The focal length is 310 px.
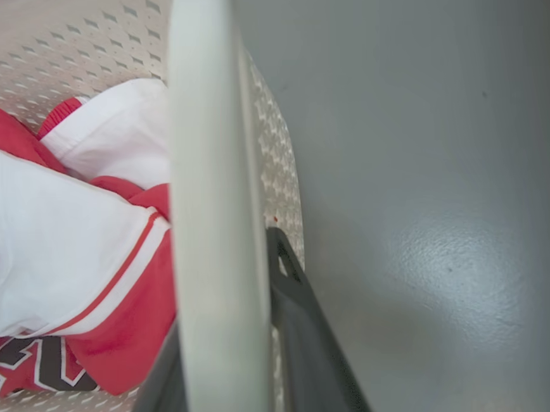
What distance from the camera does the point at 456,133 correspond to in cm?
18.9

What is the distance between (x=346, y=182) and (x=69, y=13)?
17.6 cm

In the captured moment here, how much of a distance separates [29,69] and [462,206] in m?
0.258

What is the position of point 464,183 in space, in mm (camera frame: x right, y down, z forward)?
(107, -12, 187)

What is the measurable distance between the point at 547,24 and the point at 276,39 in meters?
0.152

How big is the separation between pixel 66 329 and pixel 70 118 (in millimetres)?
121

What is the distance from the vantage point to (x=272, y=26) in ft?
0.728

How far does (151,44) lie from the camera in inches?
6.24

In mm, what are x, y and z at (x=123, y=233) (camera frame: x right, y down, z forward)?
(-79, 14, 155)

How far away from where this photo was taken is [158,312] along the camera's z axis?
0.160 meters

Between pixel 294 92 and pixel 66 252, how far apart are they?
0.569 feet

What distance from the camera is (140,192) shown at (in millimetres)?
170

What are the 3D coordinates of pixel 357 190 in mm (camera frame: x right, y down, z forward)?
(51, -9, 202)

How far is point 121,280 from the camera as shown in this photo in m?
0.157

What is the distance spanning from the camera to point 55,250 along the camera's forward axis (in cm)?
15.9

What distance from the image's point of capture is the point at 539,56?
17.8 cm

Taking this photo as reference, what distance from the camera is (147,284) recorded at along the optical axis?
6.29 inches

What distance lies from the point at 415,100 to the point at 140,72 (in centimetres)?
16.4
